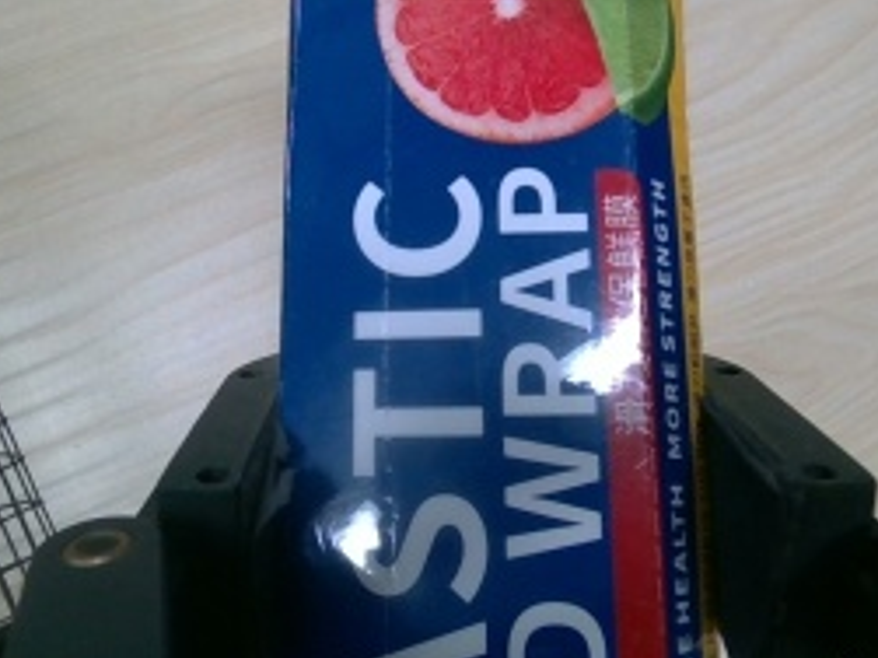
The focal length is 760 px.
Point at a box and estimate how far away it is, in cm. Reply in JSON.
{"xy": [494, 642], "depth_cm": 7.7}
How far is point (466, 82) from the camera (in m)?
0.089
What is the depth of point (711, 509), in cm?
8.3
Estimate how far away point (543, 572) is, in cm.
7.8
